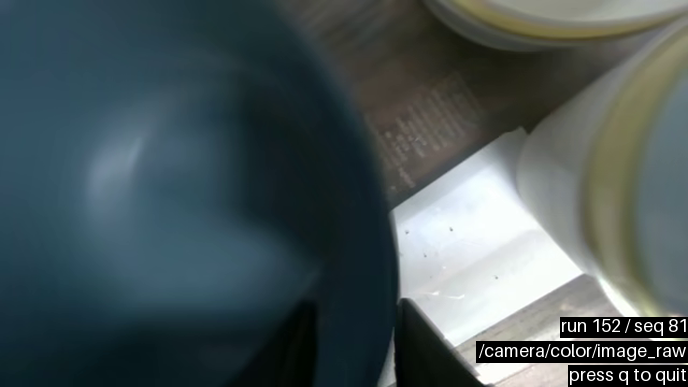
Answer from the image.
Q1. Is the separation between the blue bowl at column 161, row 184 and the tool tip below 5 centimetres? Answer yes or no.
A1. no

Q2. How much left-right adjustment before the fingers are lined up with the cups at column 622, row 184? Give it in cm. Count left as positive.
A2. -5.7

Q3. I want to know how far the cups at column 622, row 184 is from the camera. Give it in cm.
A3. 7.0

